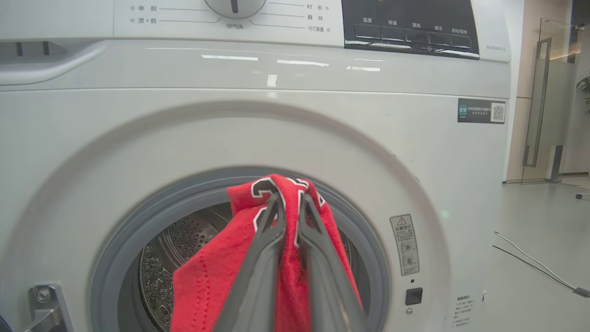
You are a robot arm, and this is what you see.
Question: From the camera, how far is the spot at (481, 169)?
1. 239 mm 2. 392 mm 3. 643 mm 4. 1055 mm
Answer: 1.

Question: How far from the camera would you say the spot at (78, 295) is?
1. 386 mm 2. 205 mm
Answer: 2.

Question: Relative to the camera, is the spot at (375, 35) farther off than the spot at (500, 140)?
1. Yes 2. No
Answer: 2.

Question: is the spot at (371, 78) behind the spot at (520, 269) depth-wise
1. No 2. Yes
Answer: 1.

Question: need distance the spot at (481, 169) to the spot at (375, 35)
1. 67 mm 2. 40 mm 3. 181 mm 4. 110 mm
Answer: 3.

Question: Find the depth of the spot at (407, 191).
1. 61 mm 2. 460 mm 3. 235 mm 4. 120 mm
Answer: 3.

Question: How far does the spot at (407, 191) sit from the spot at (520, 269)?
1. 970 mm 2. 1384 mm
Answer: 2.

